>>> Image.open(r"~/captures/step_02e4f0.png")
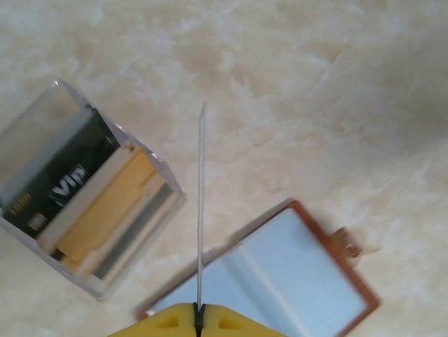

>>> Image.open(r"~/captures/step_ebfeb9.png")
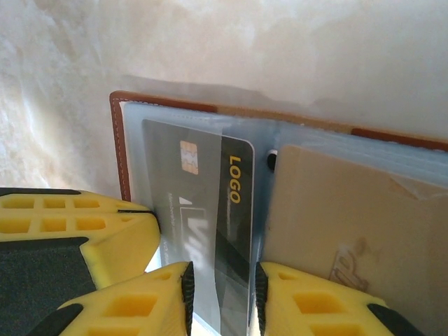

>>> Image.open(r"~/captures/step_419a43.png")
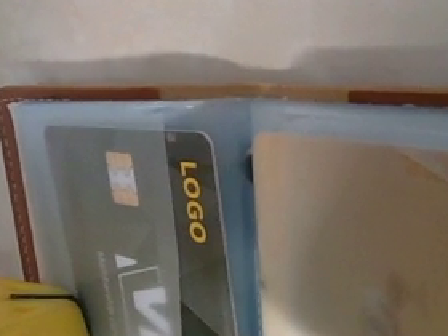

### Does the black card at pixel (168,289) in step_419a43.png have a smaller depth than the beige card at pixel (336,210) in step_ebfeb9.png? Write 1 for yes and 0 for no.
0

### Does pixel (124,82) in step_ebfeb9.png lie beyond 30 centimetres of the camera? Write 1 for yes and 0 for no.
0

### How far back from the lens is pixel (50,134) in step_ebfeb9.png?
18.9 centimetres

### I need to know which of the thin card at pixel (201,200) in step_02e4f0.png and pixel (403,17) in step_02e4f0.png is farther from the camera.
Pixel (403,17) in step_02e4f0.png

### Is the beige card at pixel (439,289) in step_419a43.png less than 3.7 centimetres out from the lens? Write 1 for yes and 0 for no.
0

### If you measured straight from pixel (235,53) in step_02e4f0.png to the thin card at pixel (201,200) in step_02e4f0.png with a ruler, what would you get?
15.4 centimetres

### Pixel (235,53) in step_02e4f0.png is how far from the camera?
36.2 centimetres

